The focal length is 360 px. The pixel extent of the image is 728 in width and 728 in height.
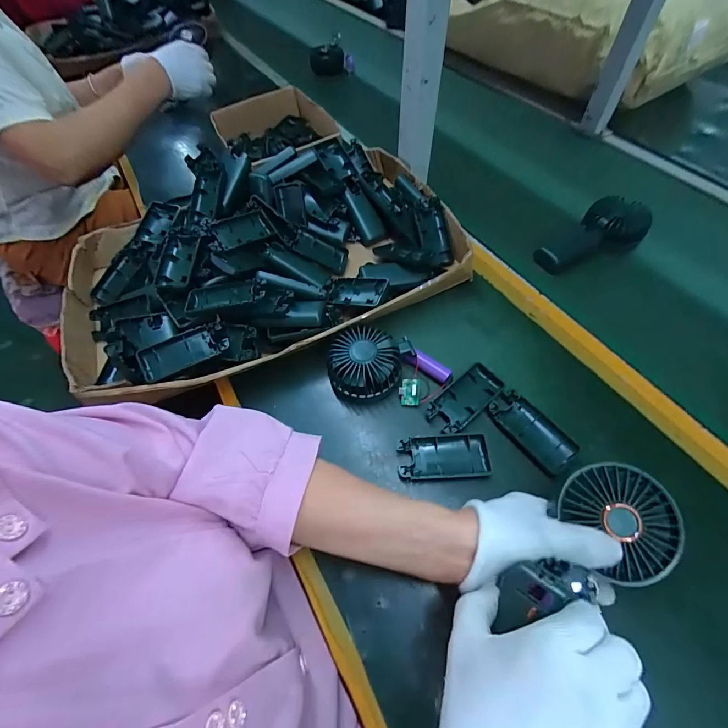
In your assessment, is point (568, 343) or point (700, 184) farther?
point (700, 184)

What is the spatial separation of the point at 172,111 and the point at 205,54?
8.91 inches

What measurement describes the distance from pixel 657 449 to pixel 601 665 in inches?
10.69

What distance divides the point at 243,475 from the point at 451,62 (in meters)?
1.129

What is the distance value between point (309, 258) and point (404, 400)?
0.244 m

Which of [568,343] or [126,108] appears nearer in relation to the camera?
[568,343]

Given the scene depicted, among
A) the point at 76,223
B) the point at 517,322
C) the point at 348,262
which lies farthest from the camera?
the point at 76,223

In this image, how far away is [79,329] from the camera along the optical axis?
46.0 cm

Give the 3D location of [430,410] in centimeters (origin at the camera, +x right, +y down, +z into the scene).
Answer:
(7.5, 5.2, 40.4)

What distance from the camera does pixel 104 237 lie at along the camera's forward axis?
528mm

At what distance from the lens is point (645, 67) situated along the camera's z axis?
2.101 feet

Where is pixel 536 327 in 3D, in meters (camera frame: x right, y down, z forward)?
(0.220, -0.047, 0.459)

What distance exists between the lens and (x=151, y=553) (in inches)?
8.62

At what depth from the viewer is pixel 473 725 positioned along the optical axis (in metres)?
0.191

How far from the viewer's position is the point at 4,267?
88.0cm

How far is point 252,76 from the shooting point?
926 millimetres

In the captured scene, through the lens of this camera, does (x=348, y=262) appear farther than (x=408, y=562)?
Yes

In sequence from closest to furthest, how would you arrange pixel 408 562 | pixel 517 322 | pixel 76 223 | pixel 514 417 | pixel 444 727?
1. pixel 444 727
2. pixel 408 562
3. pixel 514 417
4. pixel 517 322
5. pixel 76 223

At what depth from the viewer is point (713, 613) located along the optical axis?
0.993 feet

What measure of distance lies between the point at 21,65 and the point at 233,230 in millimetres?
479

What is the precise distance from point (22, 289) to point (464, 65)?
4.026 feet

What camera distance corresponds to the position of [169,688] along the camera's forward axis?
0.581 feet

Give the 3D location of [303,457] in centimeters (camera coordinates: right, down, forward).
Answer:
(-5.3, 8.2, 31.3)
